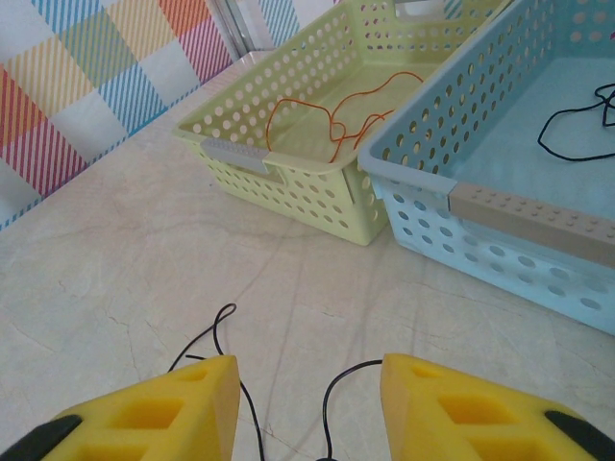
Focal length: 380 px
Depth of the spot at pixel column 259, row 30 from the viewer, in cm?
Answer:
approx. 71.2 centimeters
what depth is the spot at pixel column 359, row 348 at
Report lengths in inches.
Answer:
approx. 9.0 inches
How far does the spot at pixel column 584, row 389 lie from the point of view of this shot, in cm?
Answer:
approx. 17.5 centimeters
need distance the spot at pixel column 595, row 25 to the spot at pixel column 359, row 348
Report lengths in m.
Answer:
approx. 0.343 meters
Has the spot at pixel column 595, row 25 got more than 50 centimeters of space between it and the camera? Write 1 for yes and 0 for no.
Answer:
0
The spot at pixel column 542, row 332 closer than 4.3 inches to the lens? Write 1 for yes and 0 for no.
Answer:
0
